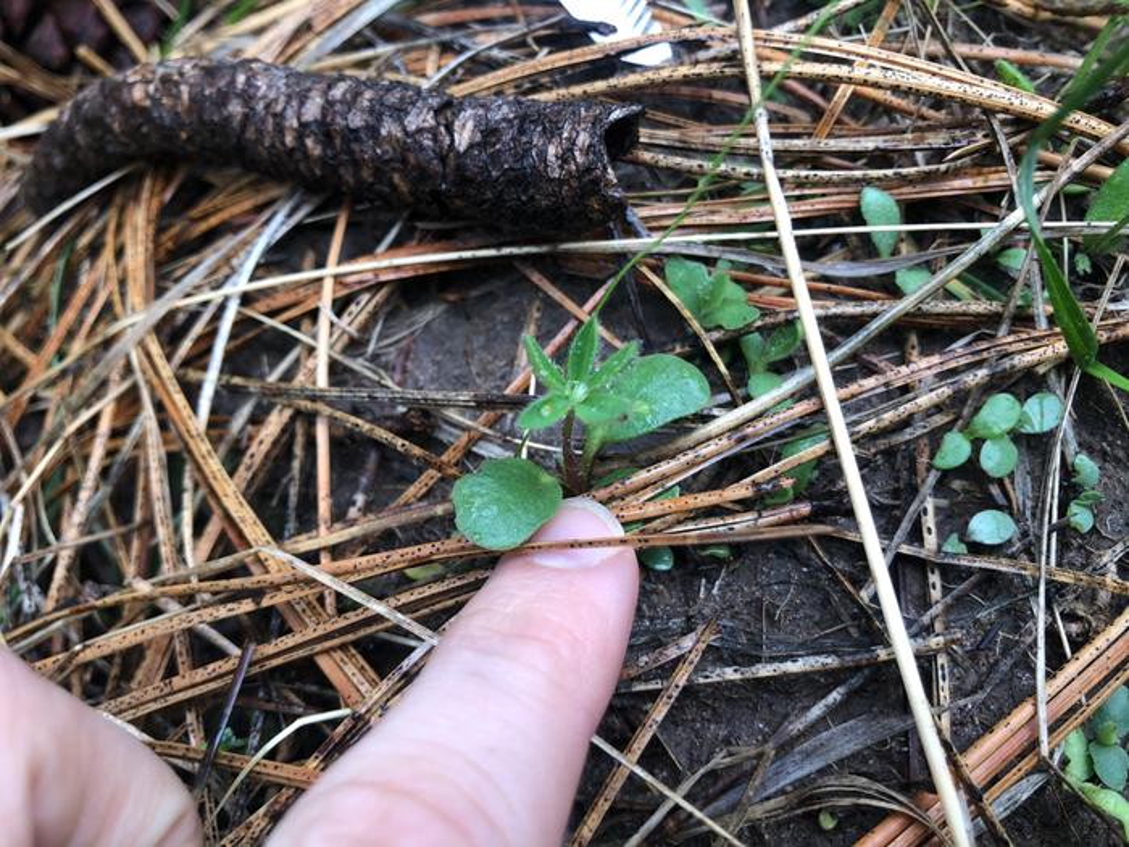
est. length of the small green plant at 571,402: 3 cm.
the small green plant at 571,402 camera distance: 13 cm.
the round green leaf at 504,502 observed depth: 13 cm.
